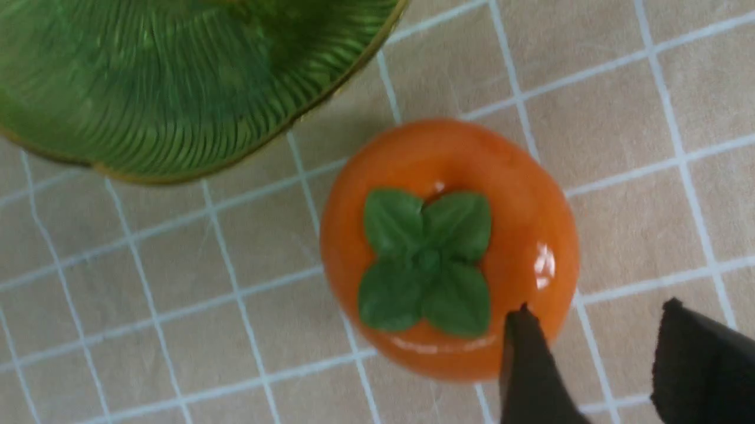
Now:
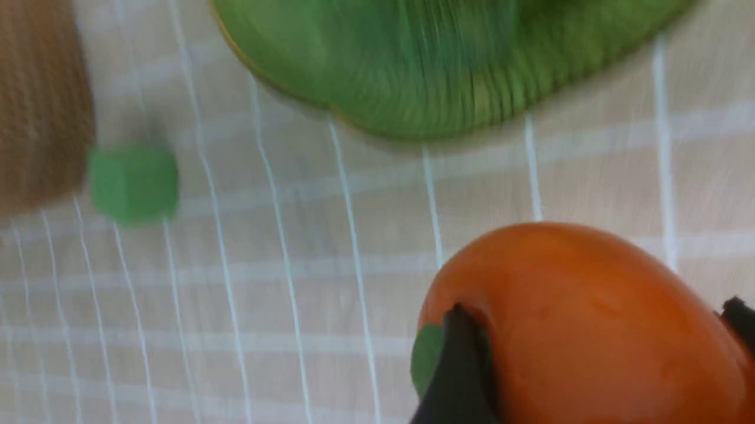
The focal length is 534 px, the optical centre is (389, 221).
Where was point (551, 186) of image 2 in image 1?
hidden
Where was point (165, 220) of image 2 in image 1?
out of view
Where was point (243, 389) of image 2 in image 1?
out of view
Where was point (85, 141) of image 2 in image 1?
out of view
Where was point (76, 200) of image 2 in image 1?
out of view
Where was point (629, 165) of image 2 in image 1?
hidden
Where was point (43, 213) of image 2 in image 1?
out of view
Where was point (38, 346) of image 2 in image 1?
out of view
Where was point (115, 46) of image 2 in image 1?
out of view
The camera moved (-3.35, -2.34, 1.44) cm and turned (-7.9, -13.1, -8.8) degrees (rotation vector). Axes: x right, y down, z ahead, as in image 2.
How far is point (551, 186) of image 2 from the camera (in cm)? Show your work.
In image 1: hidden, so can't triangulate
Estimated depth ≈ 21.9 cm
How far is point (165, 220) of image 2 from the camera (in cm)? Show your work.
In image 1: out of view, so can't triangulate
Estimated depth ≈ 35.1 cm
